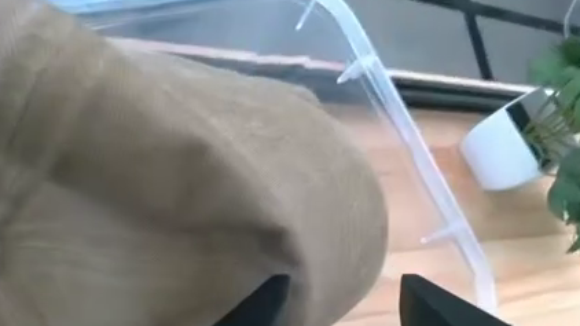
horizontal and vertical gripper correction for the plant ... Right 190 mm and up 3 mm
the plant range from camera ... 333 mm
